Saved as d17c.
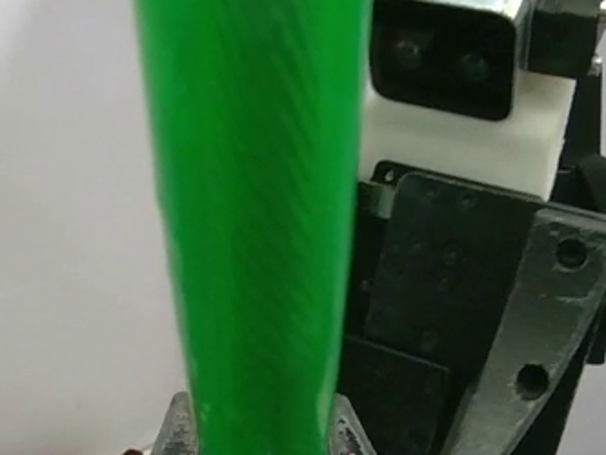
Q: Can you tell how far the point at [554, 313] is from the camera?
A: ~7.8 in.
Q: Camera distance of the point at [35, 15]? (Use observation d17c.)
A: ~33.0 in.
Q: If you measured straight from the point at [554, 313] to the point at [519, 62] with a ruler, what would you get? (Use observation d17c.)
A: ~2.5 in.
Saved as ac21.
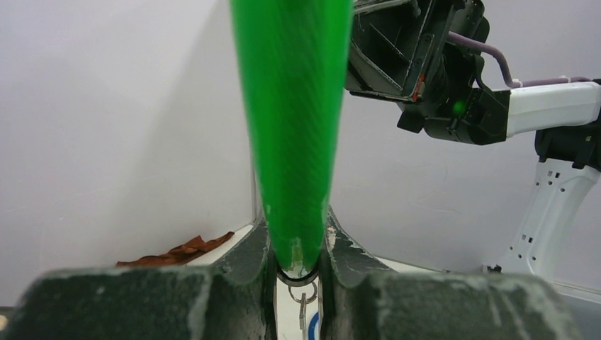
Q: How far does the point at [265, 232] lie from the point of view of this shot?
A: ~4.0 in.
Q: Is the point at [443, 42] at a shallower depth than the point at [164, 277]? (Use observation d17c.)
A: Yep.
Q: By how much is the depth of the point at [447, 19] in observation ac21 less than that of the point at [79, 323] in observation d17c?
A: 27.5 in.
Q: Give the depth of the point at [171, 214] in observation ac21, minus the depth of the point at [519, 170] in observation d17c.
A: 23.7 in.
